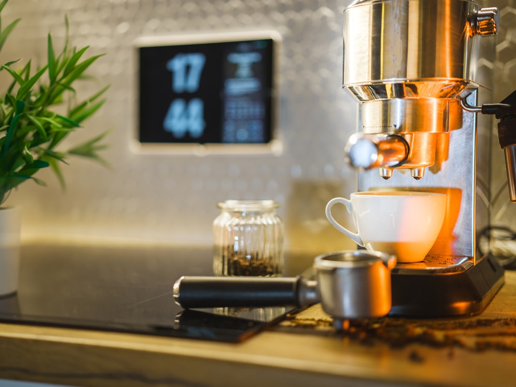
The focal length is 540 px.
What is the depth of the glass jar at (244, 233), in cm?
92.9
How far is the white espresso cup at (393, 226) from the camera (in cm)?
71.5
